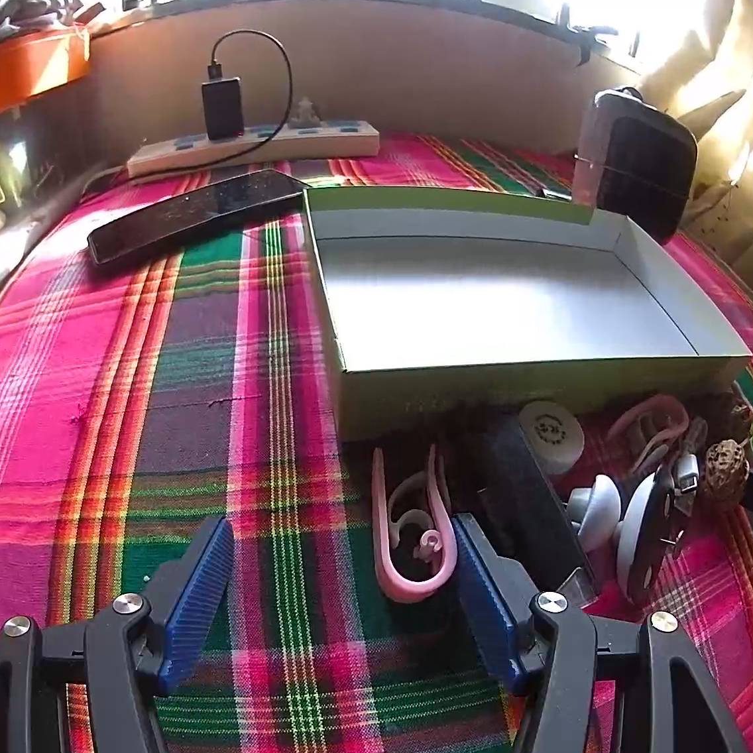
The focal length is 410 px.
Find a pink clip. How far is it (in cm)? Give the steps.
Pixel: (436, 547)
Endpoints: (373, 526), (450, 522)
Apparent size = √((450 − 373)² + (526 − 522)²) = 77 px
Physical size ≈ 2.2 cm
Depth = focal length × physical size ÷ apparent size = 410 × 2.2 ÷ 77 = 11.7 cm
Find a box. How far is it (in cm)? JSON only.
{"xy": [455, 296], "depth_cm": 19.5}
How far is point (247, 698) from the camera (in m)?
0.09
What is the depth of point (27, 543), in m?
0.11
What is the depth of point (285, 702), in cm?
9.2
